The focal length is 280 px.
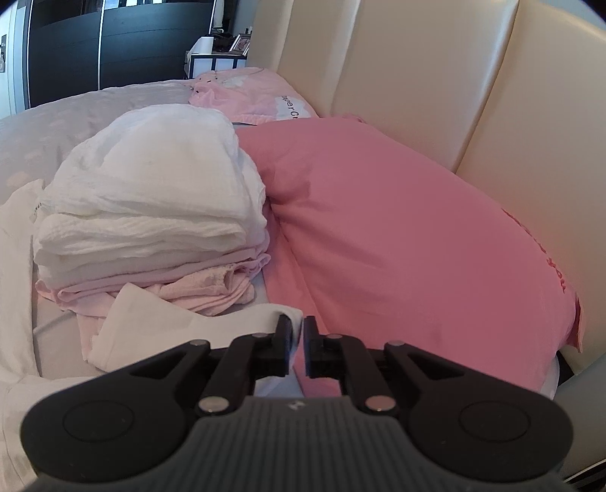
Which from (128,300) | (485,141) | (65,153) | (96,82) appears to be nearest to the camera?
(128,300)

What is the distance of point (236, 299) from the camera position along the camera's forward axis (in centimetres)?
28.9

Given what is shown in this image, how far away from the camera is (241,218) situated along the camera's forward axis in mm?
267

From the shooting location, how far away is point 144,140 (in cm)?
27.7

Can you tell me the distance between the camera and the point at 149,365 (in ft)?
0.226

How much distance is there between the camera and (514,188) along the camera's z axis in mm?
385

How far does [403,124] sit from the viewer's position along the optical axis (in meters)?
0.578

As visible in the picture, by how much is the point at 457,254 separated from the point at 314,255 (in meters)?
0.158

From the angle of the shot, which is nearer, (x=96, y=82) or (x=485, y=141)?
(x=485, y=141)

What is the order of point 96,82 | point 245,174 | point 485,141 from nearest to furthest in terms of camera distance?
1. point 245,174
2. point 485,141
3. point 96,82

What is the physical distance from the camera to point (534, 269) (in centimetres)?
26.9

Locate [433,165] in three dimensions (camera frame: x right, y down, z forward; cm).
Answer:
(20.7, -13.5, 38.4)

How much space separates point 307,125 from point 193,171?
29.7 centimetres

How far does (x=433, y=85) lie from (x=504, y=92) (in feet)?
0.544

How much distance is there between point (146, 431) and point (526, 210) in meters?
0.551

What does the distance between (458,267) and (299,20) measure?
1.089 m

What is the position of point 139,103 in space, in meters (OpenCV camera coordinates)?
(-0.581, -0.556, 0.817)

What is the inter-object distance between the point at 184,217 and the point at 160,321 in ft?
0.322

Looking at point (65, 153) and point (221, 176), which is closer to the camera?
point (221, 176)

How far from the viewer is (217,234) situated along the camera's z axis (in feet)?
0.845

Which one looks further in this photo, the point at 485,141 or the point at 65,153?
the point at 65,153

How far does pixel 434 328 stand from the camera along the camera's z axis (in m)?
0.228

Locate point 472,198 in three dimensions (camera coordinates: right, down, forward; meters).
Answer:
(0.238, -0.077, 0.331)
